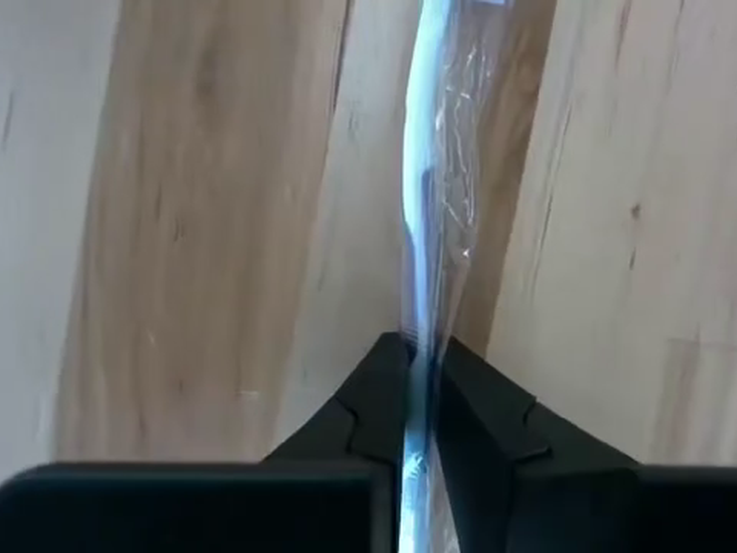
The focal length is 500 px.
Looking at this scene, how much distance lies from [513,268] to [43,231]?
0.081m

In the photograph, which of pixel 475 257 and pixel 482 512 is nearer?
pixel 482 512

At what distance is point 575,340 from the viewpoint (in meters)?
0.100

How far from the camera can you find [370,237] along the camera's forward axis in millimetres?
89

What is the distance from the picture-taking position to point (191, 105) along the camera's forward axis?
80 millimetres

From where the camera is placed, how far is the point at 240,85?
81mm

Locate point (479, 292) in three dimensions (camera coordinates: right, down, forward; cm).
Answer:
(2.1, 0.3, 9.4)

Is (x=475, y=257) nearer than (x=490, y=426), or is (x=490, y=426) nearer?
(x=490, y=426)

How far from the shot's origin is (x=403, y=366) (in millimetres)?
88

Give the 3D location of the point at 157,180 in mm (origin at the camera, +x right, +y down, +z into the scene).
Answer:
(-34, -16, 81)

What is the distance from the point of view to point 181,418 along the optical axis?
8.7cm

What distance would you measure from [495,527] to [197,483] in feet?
0.145

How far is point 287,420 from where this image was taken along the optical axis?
90mm

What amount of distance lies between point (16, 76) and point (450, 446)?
0.089 meters

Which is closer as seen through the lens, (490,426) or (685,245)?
(490,426)

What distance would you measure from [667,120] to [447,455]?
0.077m

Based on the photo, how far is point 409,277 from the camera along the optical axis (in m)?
0.090

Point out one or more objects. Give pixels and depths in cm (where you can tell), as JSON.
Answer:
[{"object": "brush", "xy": [427, 135], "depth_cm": 8.8}, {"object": "wrapped toothbrush", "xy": [415, 377]}]
